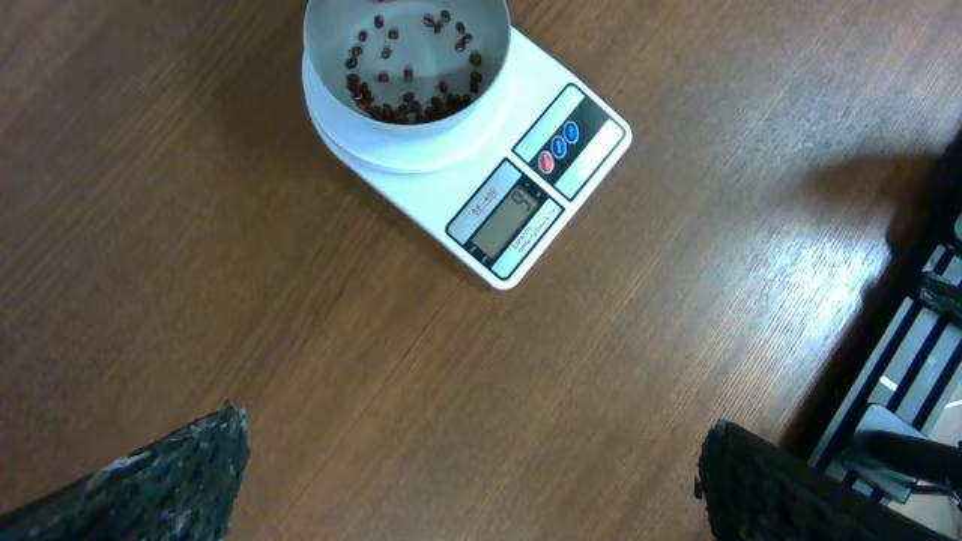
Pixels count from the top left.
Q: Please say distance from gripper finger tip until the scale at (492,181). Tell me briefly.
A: The fingertips are 260 mm from the scale.
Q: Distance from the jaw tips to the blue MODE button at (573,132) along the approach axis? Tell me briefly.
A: Around 284 mm to go.
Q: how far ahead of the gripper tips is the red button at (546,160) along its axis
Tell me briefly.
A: The red button at (546,160) is 272 mm ahead.
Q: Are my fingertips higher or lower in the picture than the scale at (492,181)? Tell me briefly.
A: The fingertips are lower in the picture.
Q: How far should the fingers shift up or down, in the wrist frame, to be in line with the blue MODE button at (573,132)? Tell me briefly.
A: 8 mm up.
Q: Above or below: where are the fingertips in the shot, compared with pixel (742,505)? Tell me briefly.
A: In the shot, the fingertips are above pixel (742,505).
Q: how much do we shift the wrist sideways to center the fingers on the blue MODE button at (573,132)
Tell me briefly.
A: It's 65 mm to the right.
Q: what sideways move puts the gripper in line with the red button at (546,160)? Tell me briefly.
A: Approximately 45 mm to the right.
